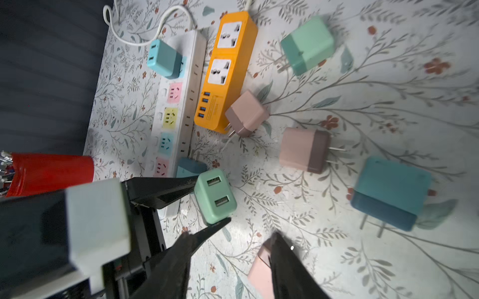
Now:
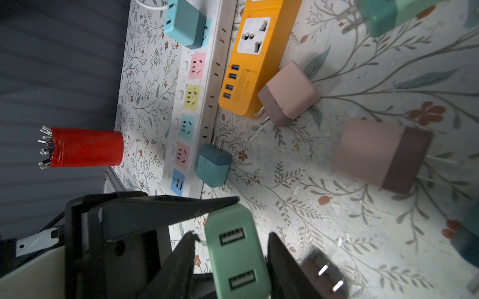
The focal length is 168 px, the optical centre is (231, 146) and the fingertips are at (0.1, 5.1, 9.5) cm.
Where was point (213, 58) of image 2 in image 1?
[189, 87]
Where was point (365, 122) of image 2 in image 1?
[295, 129]
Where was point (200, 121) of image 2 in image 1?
[178, 138]
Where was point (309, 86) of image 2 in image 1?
[260, 107]
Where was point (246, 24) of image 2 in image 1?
[214, 63]
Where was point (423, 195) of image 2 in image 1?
[334, 174]
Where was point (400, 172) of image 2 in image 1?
[315, 158]
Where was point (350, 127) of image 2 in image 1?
[286, 133]
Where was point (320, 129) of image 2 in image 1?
[271, 137]
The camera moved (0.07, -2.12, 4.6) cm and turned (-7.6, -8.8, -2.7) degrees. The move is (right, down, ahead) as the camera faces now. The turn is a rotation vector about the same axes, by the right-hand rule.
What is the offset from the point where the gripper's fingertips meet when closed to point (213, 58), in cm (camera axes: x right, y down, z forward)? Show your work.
Same point in image 1: (189, 87)
Lens distortion: small
With the camera's turn undone = (189, 87) rotated by (7.6, 8.8, 2.7) degrees = (217, 61)
Shift in x = 217 − 213 = 4 px, too small to triangulate
Estimated depth ≈ 22.7 cm
Right of the camera ≈ -2.4 cm
Down from the camera ≈ -11.1 cm
From the fingertips = (right, down, depth) − fingertips = (-2.4, -11.1, 22.7) − (0.1, 5.1, 9.5) = (-2.5, -16.2, 13.2) cm
If I closed now, would that point be between the fingertips? no
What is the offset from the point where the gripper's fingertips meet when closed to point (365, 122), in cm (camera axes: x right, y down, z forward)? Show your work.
Same point in image 1: (295, 129)
Lens distortion: small
With the camera's turn undone = (295, 129) rotated by (7.6, 8.8, 2.7) degrees = (330, 108)
Shift in x = 330 − 365 = -35 px
Pixels from centre = 330 − 231 = 99 px
Depth = (focal length × move right − pixels from centre × move ahead) / shift = (168 × 0.07 − 99 × 4.6) / (-35) = (11.76 − 455.4) / (-35) = -443.64 / (-35) = 12.7 cm
Right of the camera = (x − centre x) × depth / focal length = (365 − 231) × 12.7 / 168 = 10.1 cm
Down from the camera = (y − centre y) × depth / focal length = (122 − 146) × 12.7 / 168 = -1.8 cm
From the fingertips = (right, down, depth) − fingertips = (10.1, -1.8, 12.7) − (0.1, 5.1, 9.5) = (10.0, -6.9, 3.2) cm
If I closed now, would that point be between the fingertips? no
